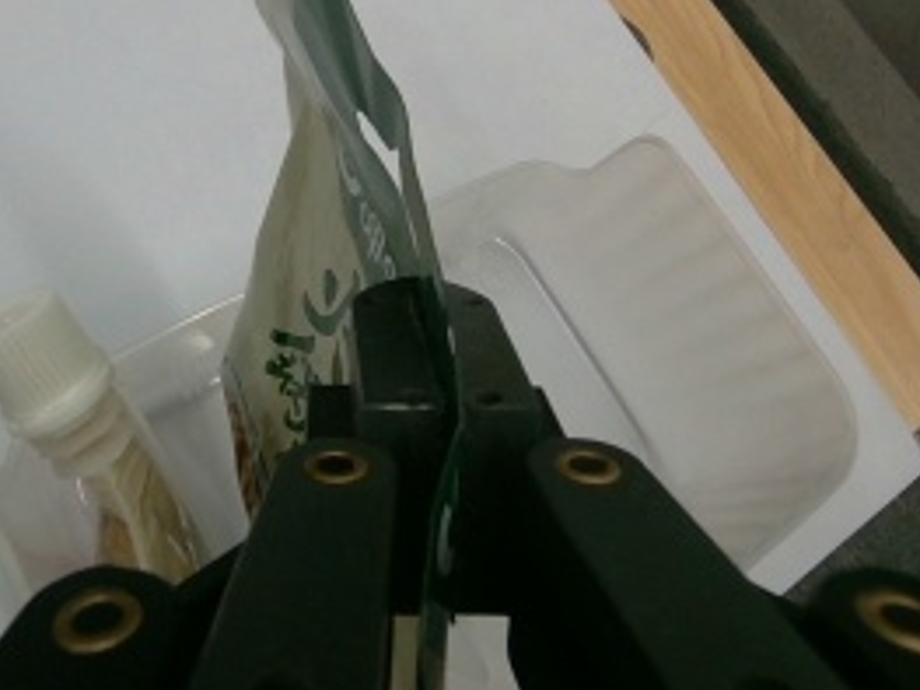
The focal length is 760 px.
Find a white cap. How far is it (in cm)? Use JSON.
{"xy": [36, 362], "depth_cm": 11.1}
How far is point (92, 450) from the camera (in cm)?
11.7
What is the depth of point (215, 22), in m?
0.338
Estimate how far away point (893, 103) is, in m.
1.315
